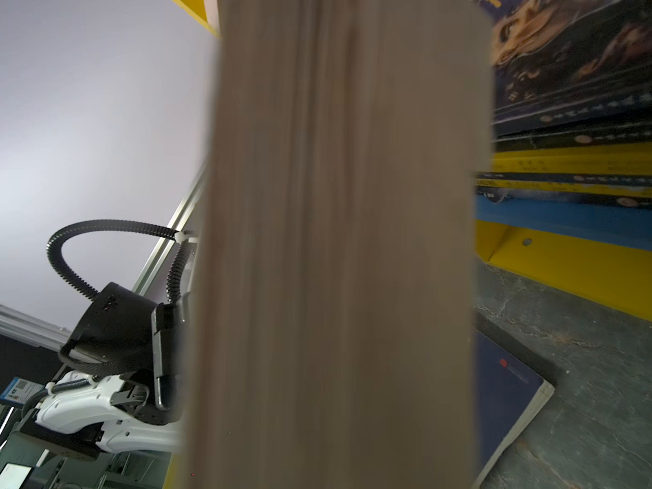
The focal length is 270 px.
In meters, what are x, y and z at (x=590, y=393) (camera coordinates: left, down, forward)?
(-0.224, 0.118, 0.250)

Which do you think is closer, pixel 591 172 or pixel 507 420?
pixel 591 172

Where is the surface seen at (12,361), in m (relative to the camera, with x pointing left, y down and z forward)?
(0.786, 0.275, 0.653)

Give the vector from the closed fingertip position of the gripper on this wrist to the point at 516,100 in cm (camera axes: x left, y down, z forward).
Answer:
(-10.7, -12.0, 5.5)

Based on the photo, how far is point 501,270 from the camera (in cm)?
36.2

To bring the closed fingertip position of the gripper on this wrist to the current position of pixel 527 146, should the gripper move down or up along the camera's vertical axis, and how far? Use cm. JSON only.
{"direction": "up", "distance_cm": 10.0}

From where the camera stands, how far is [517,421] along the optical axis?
26.1cm

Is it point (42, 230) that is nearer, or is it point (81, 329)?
point (81, 329)

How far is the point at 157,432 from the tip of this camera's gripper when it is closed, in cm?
42.3

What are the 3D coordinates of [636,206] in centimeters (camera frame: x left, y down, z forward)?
(-16.8, -1.9, 15.8)

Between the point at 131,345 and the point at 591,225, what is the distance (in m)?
0.344

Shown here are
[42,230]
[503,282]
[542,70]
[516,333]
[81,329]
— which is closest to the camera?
[542,70]

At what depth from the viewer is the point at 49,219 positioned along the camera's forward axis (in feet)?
1.806

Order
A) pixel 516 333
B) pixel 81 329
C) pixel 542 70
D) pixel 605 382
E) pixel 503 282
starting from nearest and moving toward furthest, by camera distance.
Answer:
pixel 542 70
pixel 81 329
pixel 605 382
pixel 516 333
pixel 503 282

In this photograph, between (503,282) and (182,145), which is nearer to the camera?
(503,282)

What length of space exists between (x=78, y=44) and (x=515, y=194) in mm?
731

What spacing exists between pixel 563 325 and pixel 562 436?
0.093m

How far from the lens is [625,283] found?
0.255 meters

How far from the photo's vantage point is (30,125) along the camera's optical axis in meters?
0.495

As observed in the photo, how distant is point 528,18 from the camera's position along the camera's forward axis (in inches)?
6.41

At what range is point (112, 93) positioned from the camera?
50.9 cm

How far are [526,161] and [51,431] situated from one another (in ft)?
1.959

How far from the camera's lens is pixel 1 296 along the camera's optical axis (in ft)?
1.894

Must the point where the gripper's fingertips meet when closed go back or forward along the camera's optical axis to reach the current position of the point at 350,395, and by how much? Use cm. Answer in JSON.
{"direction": "back", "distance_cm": 3.5}

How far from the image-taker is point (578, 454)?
0.239 metres

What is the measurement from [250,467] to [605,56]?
184 mm

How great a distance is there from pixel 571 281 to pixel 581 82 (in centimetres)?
23.4
